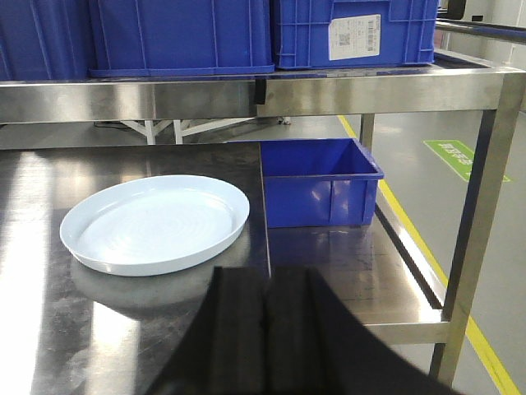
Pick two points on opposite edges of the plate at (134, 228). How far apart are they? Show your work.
Physical span ≈ 17.6 cm
Edges: (61, 239), (248, 212)
Span in the image = √((248 - 61)² + (239 - 212)²) = 189 px
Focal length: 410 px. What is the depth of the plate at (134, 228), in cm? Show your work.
Depth = focal length · physical span / span in the image = 410 · 17.6 / 189 = 38.2 cm
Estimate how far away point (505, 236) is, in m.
1.644
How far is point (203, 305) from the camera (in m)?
0.095
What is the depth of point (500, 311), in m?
1.294
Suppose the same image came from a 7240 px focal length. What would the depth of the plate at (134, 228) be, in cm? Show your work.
Depth = focal length · physical span / span in the image = 7240 · 17.6 / 189 = 674.2 cm
